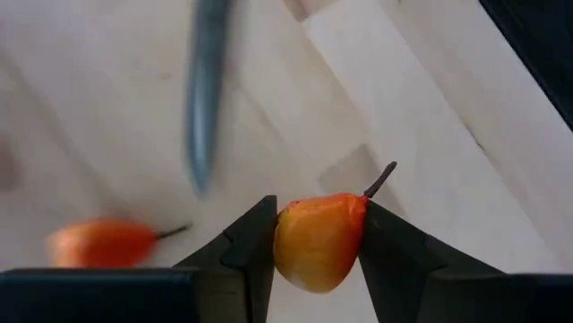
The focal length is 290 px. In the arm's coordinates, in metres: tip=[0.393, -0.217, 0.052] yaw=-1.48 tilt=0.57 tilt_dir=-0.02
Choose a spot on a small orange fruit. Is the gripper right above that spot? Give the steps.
Small orange fruit: at (319, 241)
Going straight down, the gripper lands at: (315, 215)
Error right in the picture ≈ -0.003 m
Error up in the picture ≈ -0.009 m
Picture right, in the arm's axes = (cos(yaw), sin(yaw)) = (cos(-1.48), sin(-1.48)) = (0.091, -0.996)
Picture up, in the arm's axes = (-sin(yaw), cos(yaw)) = (0.996, 0.091)
Move = error right * picture right + error up * picture up = -0.003 * (0.091, -0.996) + (-0.009) * (0.996, 0.091) = (-0.009, 0.002) m
Goal = tip + move = (0.393, -0.217) + (-0.009, 0.002) = (0.384, -0.215) m
Length of the move = sqrt((-0.009)^2 + 0.002^2) = 0.009 m
Lined up (within 0.02 m)? 0.009 < 0.02, so yes
